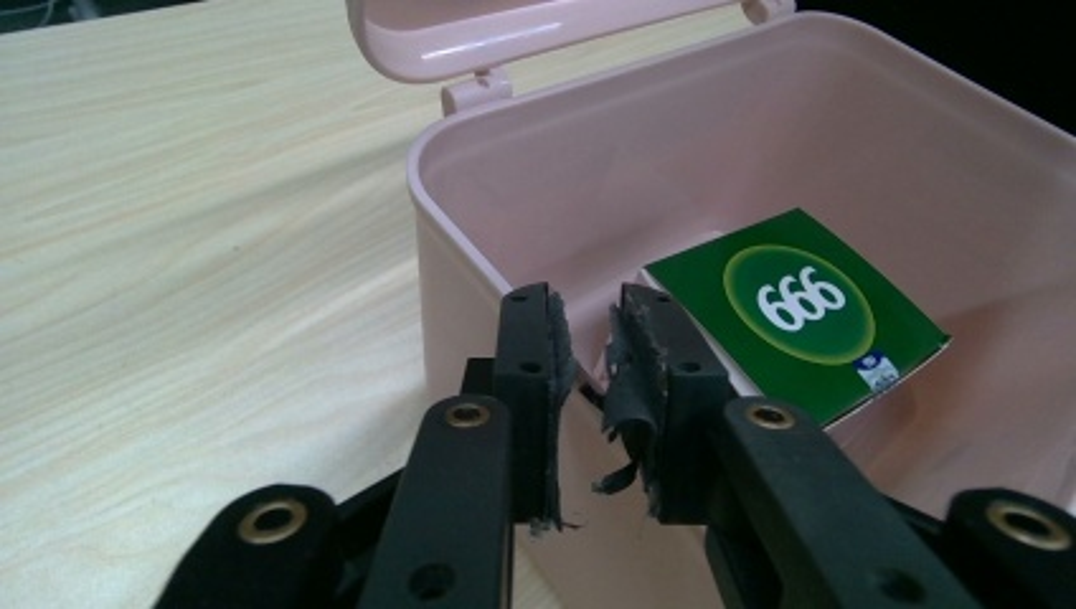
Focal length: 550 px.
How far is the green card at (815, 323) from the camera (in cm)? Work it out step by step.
True size ≈ 7.5 cm
Edges: (729, 233), (880, 391)
Apparent size = √((880 - 729)² + (391 - 233)²) = 219 px
Distance = focal length × true size / apparent size = 550 × 7.5 / 219 = 18.8 cm
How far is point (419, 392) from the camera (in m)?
0.238
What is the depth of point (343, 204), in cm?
30.0
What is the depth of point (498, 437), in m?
0.067
